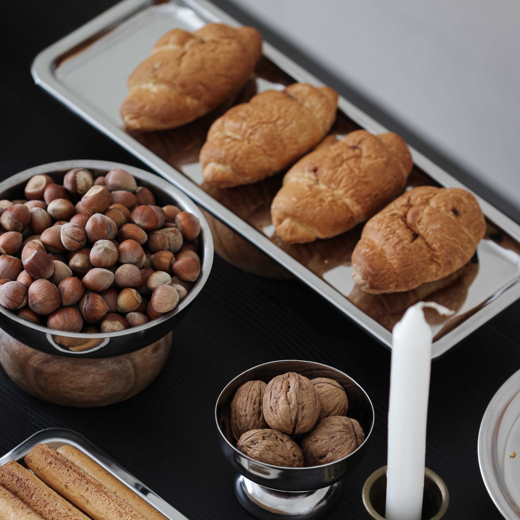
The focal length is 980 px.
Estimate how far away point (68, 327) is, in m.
0.562
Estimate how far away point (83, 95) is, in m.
0.794
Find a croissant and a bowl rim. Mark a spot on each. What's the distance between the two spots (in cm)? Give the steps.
Croissant: at (190, 75), depth ≈ 76.1 cm
Bowl rim: at (294, 361), depth ≈ 57.1 cm
Gap across the image ≈ 21.5 cm
Depth gap = 76.1 - 57.1 = 19.0 cm
Distance = √(gap across the image² + depth gap²) = √(21.5² + 19.0²) = 28.7 cm
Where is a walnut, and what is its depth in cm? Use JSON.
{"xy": [271, 448], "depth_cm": 53.2}
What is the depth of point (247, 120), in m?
0.727
